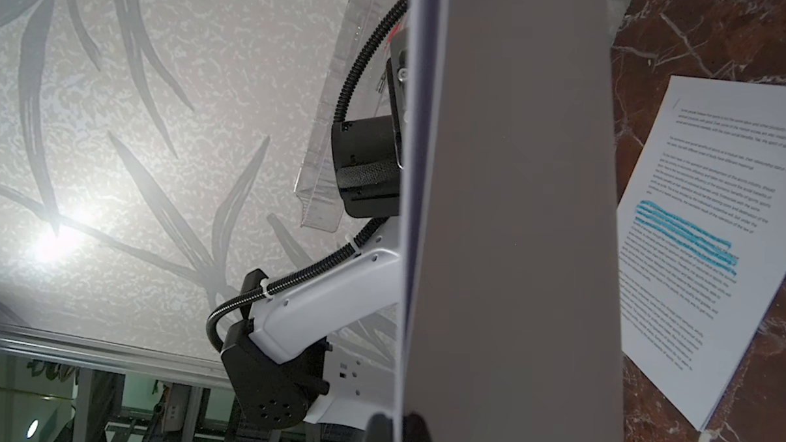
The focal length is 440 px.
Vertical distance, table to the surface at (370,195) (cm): 35.3
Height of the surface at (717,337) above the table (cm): 0.0
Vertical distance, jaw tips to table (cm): 37.5
